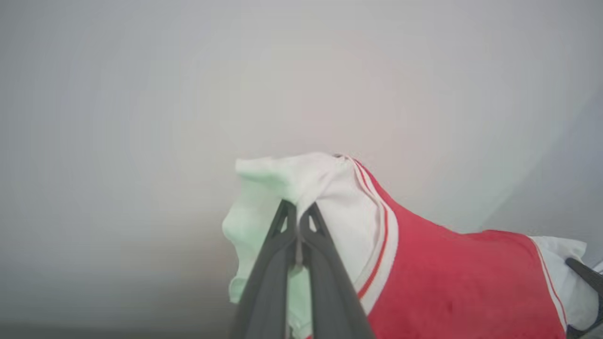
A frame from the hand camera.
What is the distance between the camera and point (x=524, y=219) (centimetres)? 43.2 cm
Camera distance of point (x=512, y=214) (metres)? 0.434 m
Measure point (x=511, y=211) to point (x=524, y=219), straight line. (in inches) 1.2 in
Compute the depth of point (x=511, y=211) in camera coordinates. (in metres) 0.434 m
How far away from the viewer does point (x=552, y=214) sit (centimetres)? 42.8 cm
